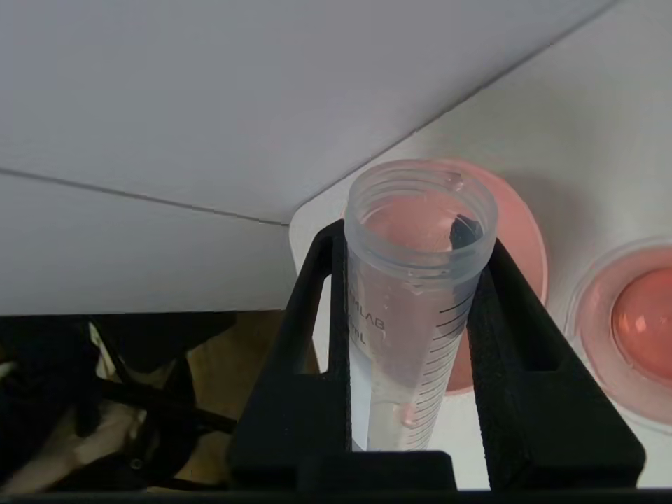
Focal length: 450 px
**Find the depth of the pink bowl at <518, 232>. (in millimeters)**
Around 273mm.

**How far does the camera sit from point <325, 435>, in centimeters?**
Around 6.9cm.

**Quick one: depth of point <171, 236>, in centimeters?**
Around 46.2cm.

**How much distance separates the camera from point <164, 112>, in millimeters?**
Around 295mm.

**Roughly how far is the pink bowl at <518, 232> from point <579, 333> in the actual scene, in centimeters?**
Around 8.7cm.

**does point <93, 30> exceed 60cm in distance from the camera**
No.

